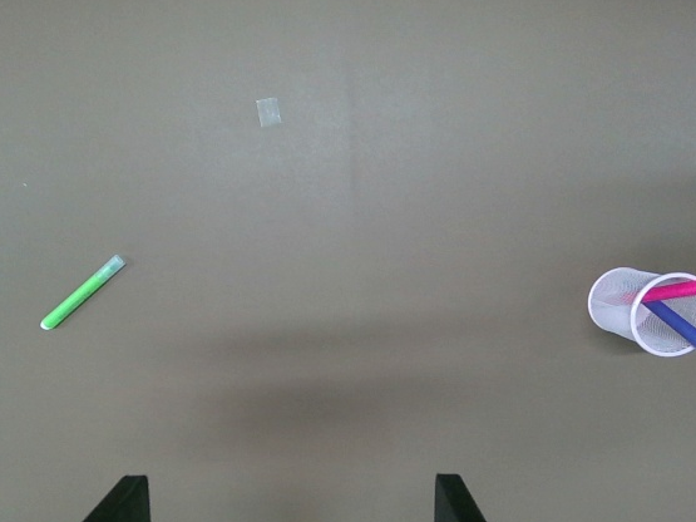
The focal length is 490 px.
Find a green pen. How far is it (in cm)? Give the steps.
Pixel: (80, 291)
Edges: (42, 329), (122, 258)
Size in pixels = √((122 − 42)² + (329 − 258)²) = 107 px
Actual size ≈ 13.7 cm
Depth = focal length × actual size ÷ size in pixels = 490 × 13.7 ÷ 107 = 62.7 cm
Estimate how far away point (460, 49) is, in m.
0.55
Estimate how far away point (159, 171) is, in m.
0.58
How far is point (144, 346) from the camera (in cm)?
61.7
